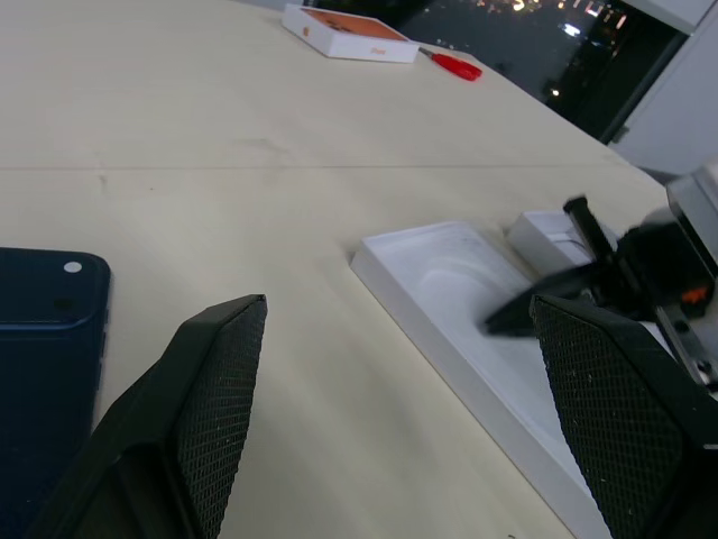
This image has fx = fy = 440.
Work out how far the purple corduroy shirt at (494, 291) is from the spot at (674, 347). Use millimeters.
I can't answer that: there isn't a purple corduroy shirt in the photo.
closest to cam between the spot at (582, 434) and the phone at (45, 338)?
The spot at (582, 434) is nearer the lens.
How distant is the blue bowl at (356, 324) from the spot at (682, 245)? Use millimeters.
No blue bowl in view, so I can't say.
